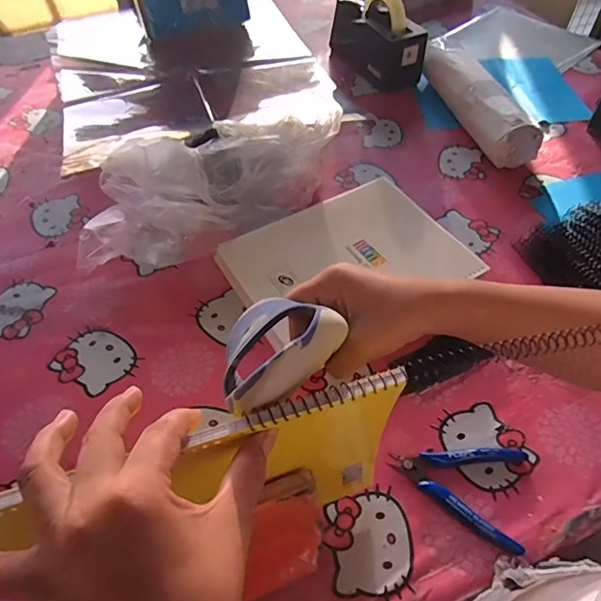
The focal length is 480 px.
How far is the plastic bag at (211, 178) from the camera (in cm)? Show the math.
Edges: (77, 259), (342, 111)
Real size across the line of sight ≈ 39.9 cm
Size in pixels = √((342 - 77)² + (259 - 111)²) = 304 px
Depth = focal length · real size / size in pixels = 480 · 39.9 / 304 = 63.0 cm
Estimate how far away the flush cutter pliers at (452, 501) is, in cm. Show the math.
Edges: (392, 456), (529, 456)
Real size across the line of sight ≈ 12.0 cm
Size in pixels = 529 - 392 = 137 px
Depth = focal length · real size / size in pixels = 480 · 12.0 / 137 = 42.0 cm
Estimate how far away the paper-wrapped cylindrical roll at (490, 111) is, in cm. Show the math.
Edges: (428, 42), (534, 159)
Real size across the line of sight ≈ 25.1 cm
Size in pixels = √((534 - 428)² + (159 - 42)²) = 158 px
Depth = focal length · real size / size in pixels = 480 · 25.1 / 158 = 76.3 cm
